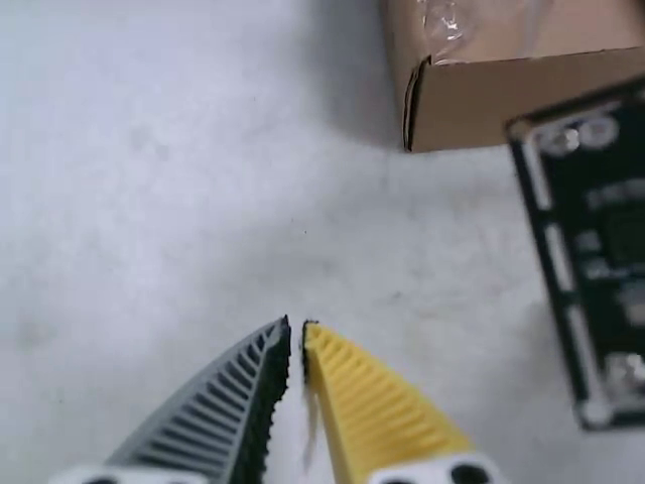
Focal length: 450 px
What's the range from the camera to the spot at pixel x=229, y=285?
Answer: 6.9 inches
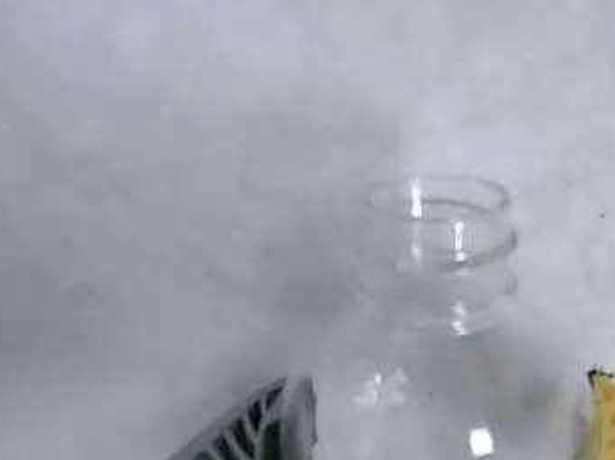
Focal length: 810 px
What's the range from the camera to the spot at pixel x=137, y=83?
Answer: 4.8 inches
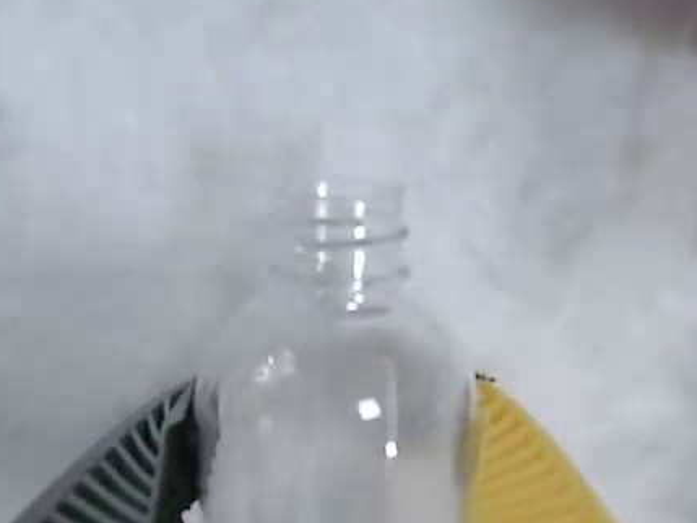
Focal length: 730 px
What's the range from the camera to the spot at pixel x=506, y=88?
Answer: 4.7 inches
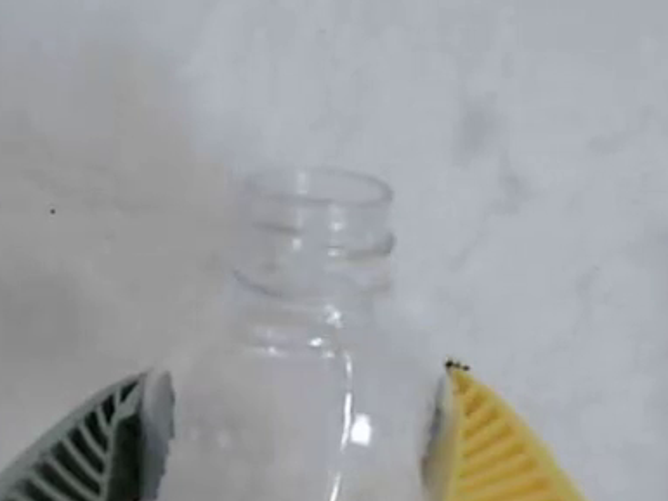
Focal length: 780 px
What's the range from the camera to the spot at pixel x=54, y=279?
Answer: 6.4 inches
